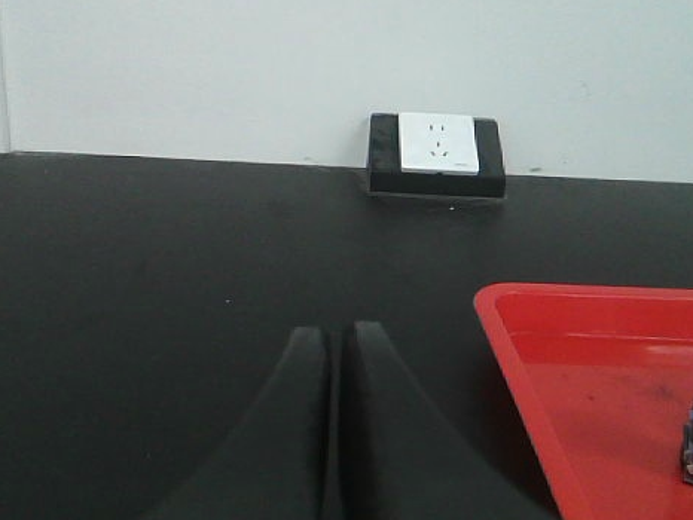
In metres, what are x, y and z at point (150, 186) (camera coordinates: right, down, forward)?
(-0.205, -0.077, 0.770)

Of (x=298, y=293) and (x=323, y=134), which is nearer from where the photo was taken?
(x=298, y=293)

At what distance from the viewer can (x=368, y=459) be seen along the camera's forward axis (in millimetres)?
88

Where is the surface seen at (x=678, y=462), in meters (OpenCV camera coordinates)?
(0.179, 0.108, 0.415)

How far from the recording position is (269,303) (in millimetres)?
553

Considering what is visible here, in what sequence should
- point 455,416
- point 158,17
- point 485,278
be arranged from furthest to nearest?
1. point 158,17
2. point 485,278
3. point 455,416

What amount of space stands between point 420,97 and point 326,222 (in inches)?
8.99

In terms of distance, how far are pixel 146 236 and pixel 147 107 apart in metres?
0.255

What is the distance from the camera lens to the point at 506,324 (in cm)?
52.2

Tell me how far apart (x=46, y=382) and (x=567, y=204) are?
56.0 cm

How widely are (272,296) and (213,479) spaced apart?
0.487 m

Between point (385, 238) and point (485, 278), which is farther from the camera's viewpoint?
point (385, 238)

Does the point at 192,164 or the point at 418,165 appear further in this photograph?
the point at 192,164

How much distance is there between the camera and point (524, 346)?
51.3 centimetres

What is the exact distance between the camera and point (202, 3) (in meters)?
0.793

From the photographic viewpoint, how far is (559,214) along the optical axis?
767 mm

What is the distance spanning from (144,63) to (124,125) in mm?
80

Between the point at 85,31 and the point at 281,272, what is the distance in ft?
1.339

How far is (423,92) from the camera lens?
0.843 meters

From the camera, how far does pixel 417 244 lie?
674 millimetres

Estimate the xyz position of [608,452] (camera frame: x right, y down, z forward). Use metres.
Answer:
(0.143, 0.104, 0.420)

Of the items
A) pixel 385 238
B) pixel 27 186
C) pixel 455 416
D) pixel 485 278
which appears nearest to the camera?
pixel 455 416

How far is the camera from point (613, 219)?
767 millimetres
